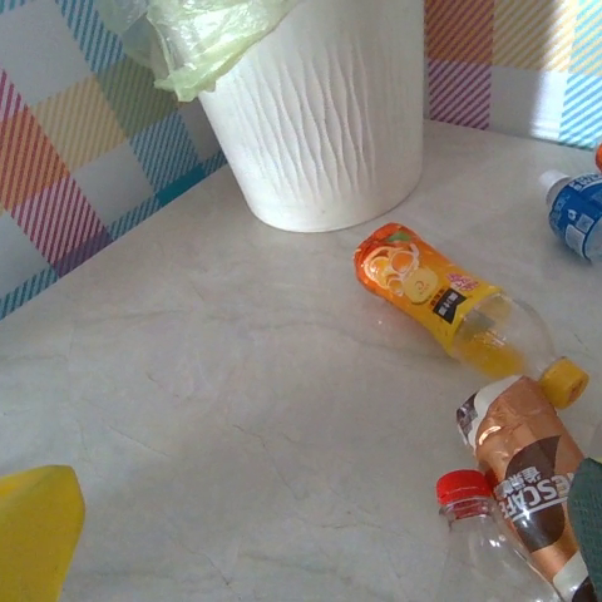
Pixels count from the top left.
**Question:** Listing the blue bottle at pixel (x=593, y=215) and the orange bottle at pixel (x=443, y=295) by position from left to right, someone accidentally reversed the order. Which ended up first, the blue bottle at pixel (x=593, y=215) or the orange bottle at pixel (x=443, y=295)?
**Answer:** the blue bottle

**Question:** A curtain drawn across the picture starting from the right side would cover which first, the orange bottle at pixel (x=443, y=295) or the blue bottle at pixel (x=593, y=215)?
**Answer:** the blue bottle

